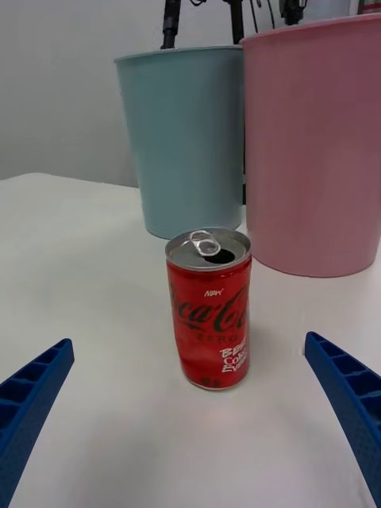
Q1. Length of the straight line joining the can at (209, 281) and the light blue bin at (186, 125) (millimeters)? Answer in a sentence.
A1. The segment joining the can at (209, 281) and the light blue bin at (186, 125) has a length of 241 millimeters.

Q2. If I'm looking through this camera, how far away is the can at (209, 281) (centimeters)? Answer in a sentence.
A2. From where the picture was taken, the can at (209, 281) is about 17.1 centimeters away.

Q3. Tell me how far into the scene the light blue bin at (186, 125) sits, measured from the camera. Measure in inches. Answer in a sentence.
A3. The z-distance from the camera to the light blue bin at (186, 125) is 13.8 inches.

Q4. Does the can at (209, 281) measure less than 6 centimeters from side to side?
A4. Yes.

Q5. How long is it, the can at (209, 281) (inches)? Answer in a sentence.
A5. The true length of the can at (209, 281), not its pixel size, is 4.4 inches.

